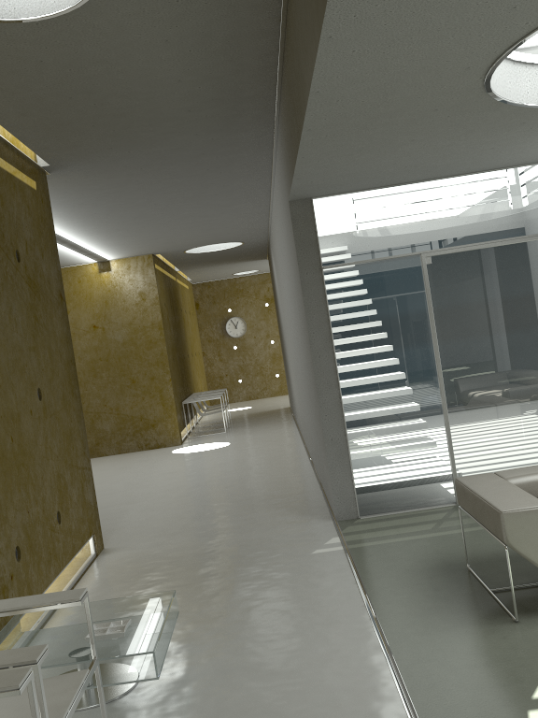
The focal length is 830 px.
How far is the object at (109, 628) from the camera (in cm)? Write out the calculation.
Edges: (93, 625), (131, 621)
Physical size ≈ 18.6 cm
Size in the image = √((131 − 93)² + (625 − 621)²) = 38 px
Distance = focal length × physical size ÷ size in the image = 830 × 18.6 ÷ 38 = 406.3 cm
